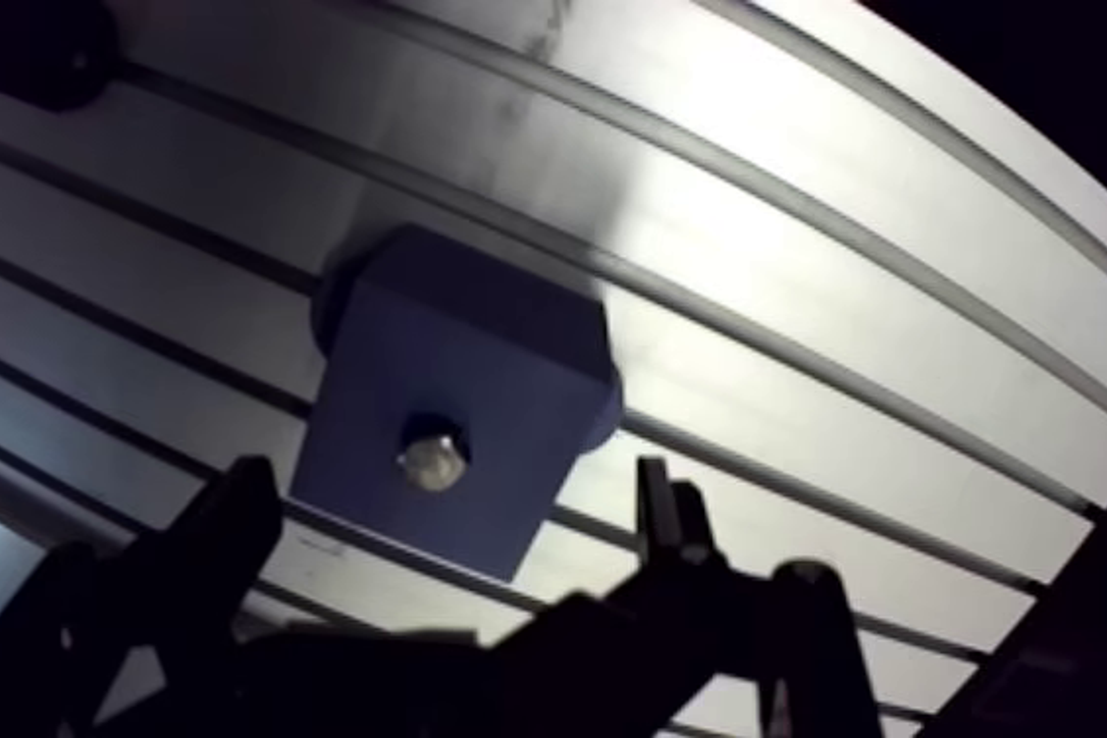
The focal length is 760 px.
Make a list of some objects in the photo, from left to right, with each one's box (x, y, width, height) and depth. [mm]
dark blue block: [292, 228, 322, 351], 193 mm
silver metal bolt: [396, 434, 71, 59], 198 mm

